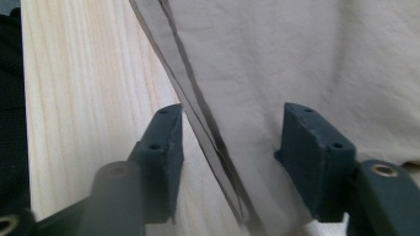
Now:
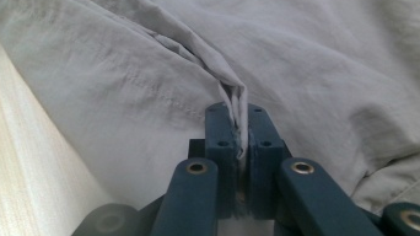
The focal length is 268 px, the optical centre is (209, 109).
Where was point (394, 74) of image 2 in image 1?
out of view
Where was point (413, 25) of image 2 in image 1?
out of view
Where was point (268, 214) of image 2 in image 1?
on the gripper
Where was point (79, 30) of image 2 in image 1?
out of view
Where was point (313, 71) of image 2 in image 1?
out of view
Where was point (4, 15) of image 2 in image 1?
out of view
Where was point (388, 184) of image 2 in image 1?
out of view
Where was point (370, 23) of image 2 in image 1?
out of view
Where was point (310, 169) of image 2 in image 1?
on the gripper
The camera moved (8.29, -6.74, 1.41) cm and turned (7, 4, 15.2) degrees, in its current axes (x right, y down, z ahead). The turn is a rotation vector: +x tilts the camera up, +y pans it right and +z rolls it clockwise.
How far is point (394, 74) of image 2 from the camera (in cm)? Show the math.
Match in image 1: out of view, so can't triangulate
Depth by eye ≈ 13.8 cm
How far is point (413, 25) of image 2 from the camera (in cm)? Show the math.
Match in image 1: out of view, so can't triangulate
Depth by eye ≈ 14.5 cm
